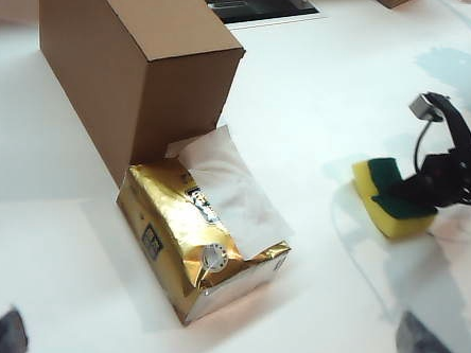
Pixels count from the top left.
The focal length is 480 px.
Prompt: If this photo were mirrored left to right, would the part of the brown cardboard box located at [139, 54] end up on the right half?
a: no b: yes
Response: b

Prompt: Measuring sideways from the brown cardboard box located at [139, 54], which edge of the frame, right or left, could a ruler reach in the shortest distance?
a: left b: right
Response: a

